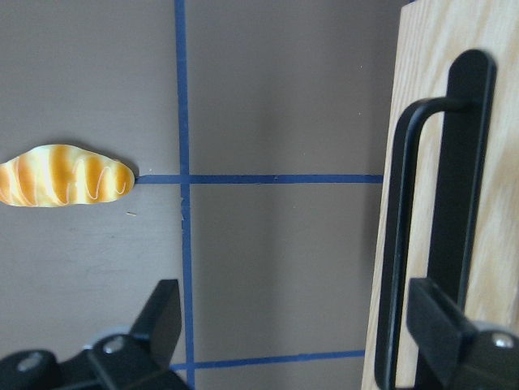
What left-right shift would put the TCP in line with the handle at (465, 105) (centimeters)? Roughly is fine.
right: 9
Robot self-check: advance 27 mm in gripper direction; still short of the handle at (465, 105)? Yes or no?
Yes
